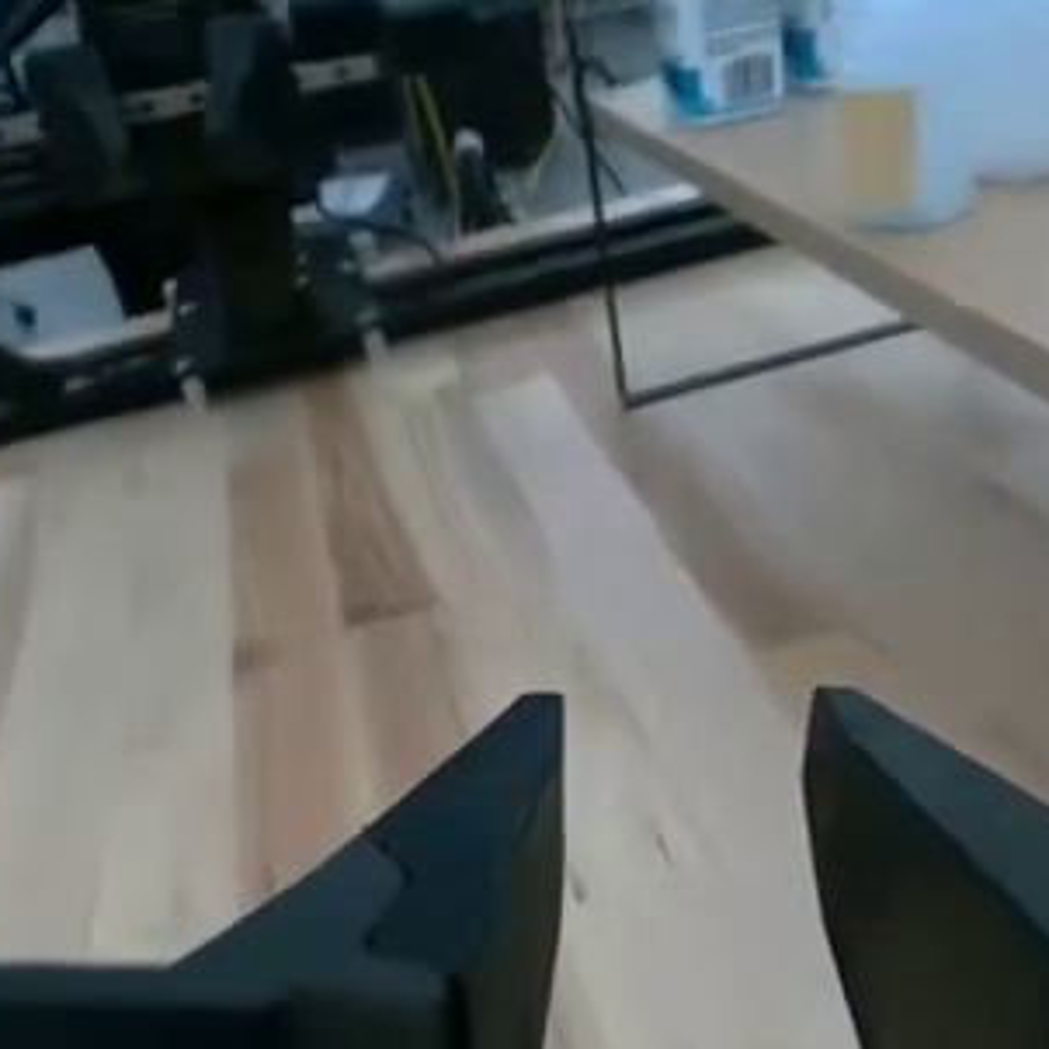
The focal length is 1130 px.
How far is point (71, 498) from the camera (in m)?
0.583
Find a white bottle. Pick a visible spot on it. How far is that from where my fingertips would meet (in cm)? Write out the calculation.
Where the fingertips would meet: at (686, 739), depth ≈ 10.9 cm
White bottle: at (717, 1), depth ≈ 39.0 cm
Forward = object depth - fingertip depth = 39.0 - 10.9 = 28.1 cm
Right of the fingertips ≈ 3.8 cm
Down from the fingertips ≈ -20.7 cm
Total distance = √(forward² + right² + down²) = √(28.1² + 3.8² + (-20.7)²) = 35.1 cm
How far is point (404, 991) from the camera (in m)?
0.055
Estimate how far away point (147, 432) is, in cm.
63.8
